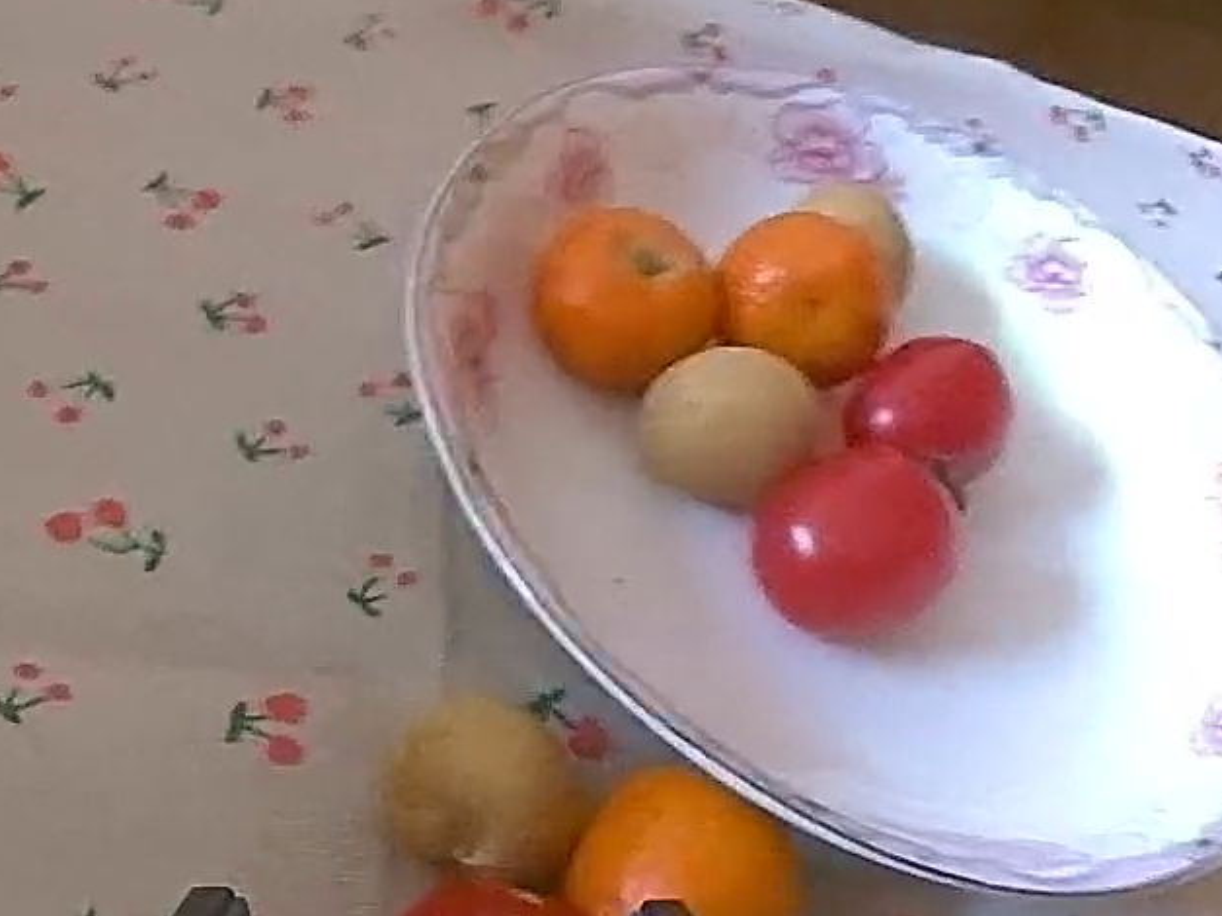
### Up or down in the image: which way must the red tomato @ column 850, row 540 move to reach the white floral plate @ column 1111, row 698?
Down

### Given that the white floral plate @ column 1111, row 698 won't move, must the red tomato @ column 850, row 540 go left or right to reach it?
Right

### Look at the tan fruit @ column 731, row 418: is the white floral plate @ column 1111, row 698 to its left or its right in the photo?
Right

